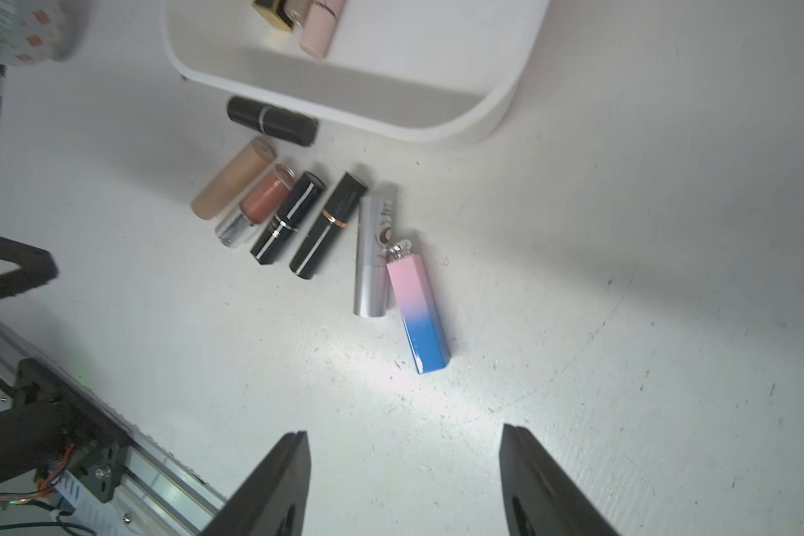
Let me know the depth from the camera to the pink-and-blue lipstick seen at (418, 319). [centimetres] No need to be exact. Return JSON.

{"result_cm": 21}

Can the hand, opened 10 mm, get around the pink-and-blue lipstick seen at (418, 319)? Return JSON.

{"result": false}

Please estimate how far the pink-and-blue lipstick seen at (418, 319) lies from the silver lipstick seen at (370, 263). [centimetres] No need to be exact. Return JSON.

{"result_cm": 5}

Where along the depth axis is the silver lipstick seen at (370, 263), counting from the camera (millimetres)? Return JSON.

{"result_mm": 221}

